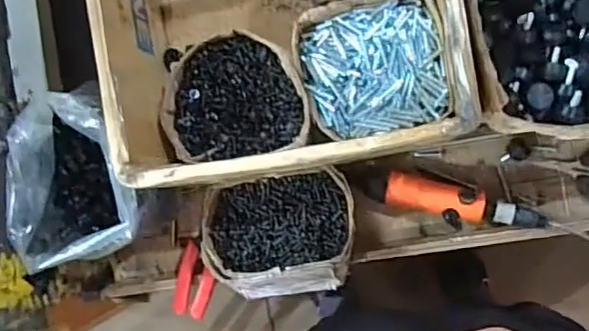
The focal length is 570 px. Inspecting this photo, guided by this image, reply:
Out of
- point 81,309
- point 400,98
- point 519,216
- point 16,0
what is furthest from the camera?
point 81,309

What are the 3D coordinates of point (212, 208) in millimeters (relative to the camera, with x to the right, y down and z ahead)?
(-99, 51, 686)

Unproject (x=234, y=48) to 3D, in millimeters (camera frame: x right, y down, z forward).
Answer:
(-67, -130, 632)

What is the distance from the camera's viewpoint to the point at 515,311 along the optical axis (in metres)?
0.98

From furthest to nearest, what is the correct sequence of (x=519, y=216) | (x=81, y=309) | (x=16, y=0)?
(x=81, y=309) > (x=16, y=0) > (x=519, y=216)

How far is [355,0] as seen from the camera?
24.12 inches

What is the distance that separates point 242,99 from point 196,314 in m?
0.28

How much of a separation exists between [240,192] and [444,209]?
24.6 cm

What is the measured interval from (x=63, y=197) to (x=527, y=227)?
550 millimetres

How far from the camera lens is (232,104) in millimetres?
646

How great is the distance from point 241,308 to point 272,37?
2.920 feet

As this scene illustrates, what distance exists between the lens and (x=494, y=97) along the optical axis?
1.756 ft

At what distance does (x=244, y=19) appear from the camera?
703 millimetres

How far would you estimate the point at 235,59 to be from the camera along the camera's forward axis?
635 millimetres

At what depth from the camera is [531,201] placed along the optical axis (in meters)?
0.70

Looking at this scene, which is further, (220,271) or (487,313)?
(487,313)

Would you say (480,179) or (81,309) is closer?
(480,179)

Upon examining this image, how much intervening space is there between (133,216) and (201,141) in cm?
11.4

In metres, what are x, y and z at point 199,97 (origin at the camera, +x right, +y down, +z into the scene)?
(-0.109, -0.078, 0.648)

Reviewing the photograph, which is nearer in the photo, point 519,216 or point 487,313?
point 519,216

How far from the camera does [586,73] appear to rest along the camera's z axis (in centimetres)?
58.5

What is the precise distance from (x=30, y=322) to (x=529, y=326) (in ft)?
2.42

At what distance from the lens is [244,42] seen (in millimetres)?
628
